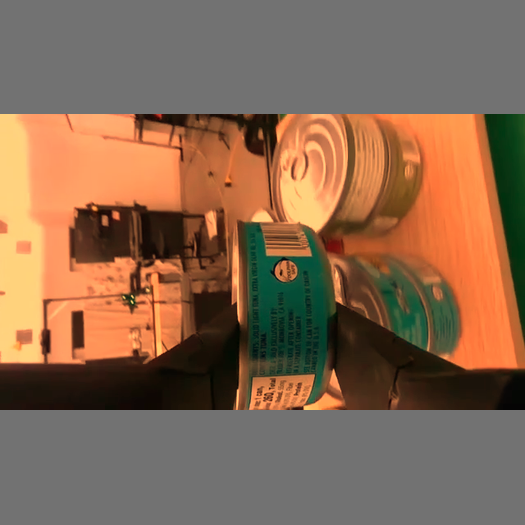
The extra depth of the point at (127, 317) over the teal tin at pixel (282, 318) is three hundred forty centimetres.
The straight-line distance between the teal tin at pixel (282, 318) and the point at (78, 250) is three hundred thirteen centimetres.
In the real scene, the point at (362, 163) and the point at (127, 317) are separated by three hundred ninety centimetres, point to point.
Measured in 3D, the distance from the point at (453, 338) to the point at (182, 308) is two hundred ninety-seven centimetres.
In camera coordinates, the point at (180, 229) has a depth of three hundred forty-five centimetres.
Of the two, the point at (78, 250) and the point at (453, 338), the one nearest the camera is the point at (453, 338).
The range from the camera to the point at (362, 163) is fourteen centimetres.
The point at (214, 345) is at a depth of seven centimetres.
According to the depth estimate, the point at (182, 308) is two hundred ninety-one centimetres from the camera.
